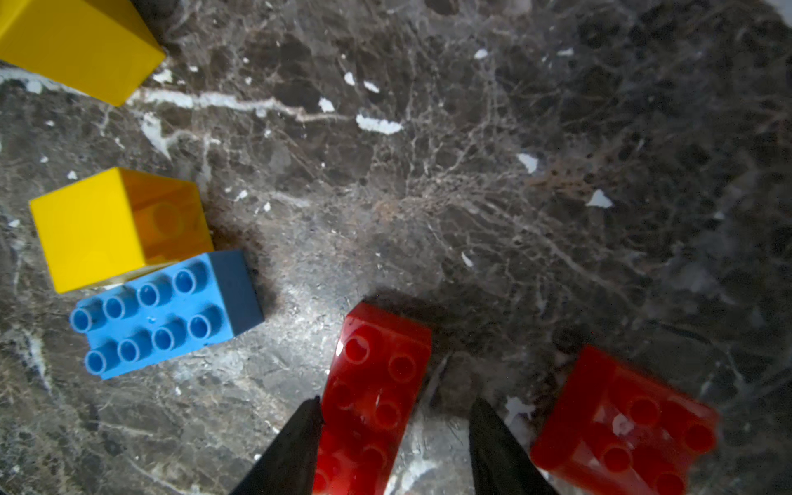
**Question:** On a mirror-reversed display of this view, which side of the red lego brick at pixel (x=376, y=386) would the yellow brick at pixel (x=116, y=227) show up on, left or right?
**Answer:** right

**Question:** Would a block dropped immediately to the image-left of the blue brick at pixel (x=167, y=312) crowd the space between the blue brick at pixel (x=167, y=312) and the red lego brick at pixel (x=376, y=386)?
**Answer:** no

**Question:** If a wipe transition reveals the image starting from the right edge, is the gripper revealed after or before the blue brick at pixel (x=167, y=312)?
**Answer:** before

**Question:** If a right-to-left scan line sweeps across the photo, does it pass the gripper after or before the yellow brick at pixel (x=116, y=227)?
**Answer:** before

